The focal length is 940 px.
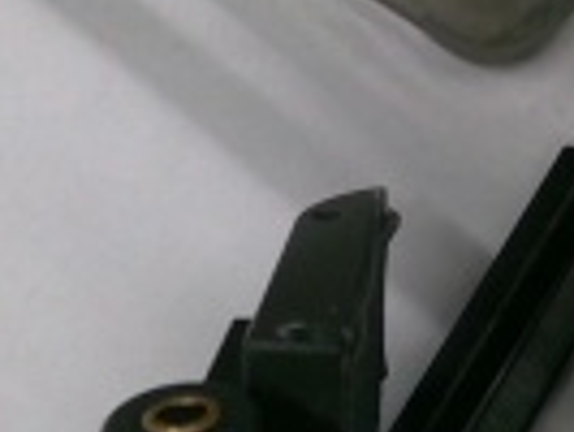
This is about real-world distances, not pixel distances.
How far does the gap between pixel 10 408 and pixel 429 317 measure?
0.051 m

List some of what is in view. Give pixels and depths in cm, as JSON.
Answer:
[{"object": "chopstick", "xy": [494, 382], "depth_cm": 11.0}]

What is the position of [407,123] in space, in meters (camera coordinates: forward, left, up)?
(0.123, -0.016, 0.012)

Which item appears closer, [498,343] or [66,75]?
[498,343]

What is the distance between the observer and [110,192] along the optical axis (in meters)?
0.125

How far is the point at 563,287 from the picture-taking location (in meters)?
0.112

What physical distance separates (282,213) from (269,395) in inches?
2.04

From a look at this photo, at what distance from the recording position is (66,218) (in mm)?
125

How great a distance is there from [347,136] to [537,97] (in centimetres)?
2.6

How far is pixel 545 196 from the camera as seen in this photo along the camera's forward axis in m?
0.116

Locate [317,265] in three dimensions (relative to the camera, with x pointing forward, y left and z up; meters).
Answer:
(0.080, -0.003, -0.004)

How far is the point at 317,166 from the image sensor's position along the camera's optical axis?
0.123 m

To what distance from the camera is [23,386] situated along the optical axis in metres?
0.118

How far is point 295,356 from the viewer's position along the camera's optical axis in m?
0.070

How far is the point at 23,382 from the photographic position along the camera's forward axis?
11.8 centimetres

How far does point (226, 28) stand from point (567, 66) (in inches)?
1.86
